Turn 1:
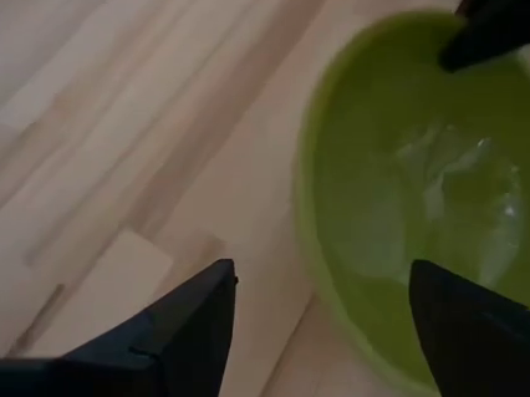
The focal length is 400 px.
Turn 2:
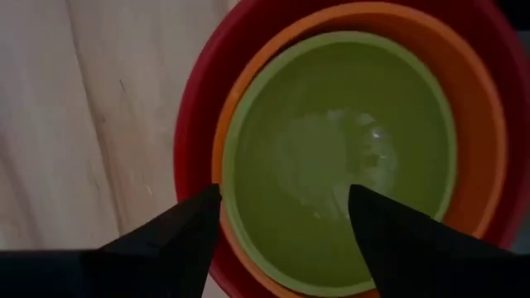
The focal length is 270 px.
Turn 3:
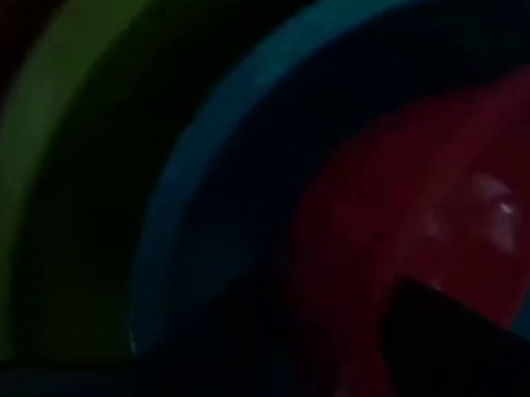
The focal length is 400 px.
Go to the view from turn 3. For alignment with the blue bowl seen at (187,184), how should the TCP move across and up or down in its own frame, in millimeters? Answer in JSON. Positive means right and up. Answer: {"right_mm": -30, "up_mm": 34}
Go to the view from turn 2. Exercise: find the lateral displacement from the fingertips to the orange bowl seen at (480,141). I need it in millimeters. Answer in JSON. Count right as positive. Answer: {"right_mm": 155}
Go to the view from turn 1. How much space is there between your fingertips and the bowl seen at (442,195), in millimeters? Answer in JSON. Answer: {"result_mm": 150}
